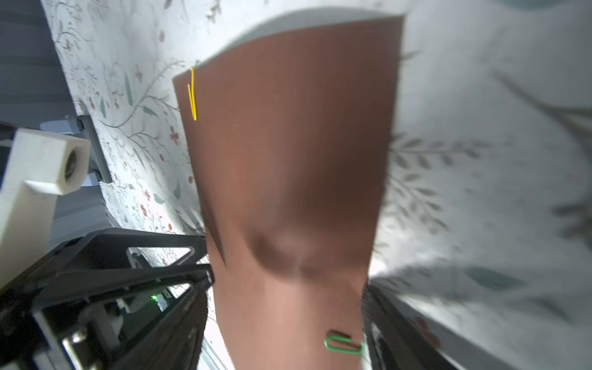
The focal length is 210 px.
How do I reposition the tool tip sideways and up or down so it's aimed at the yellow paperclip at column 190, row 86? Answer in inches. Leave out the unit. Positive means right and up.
(-2.5, 3.1)
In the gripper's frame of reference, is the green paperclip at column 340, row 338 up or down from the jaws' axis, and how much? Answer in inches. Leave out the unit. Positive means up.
-1.3
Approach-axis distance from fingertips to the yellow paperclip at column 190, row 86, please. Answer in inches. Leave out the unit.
3.2
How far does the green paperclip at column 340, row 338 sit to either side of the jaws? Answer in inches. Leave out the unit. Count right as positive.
1.1
